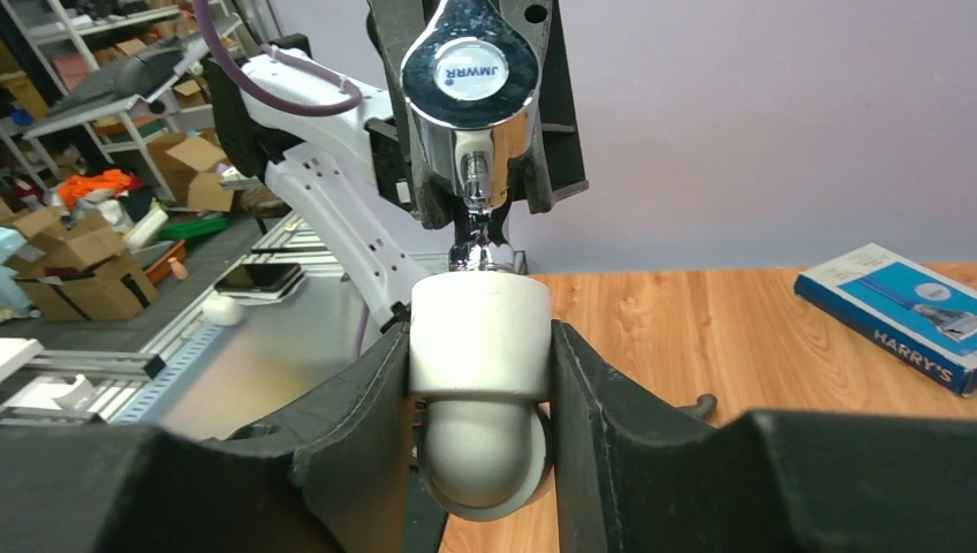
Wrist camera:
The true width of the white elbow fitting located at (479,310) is 2.9 cm.
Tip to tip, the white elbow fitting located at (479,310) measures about 6.0 cm.
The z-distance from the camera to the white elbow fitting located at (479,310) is 11.7 cm.
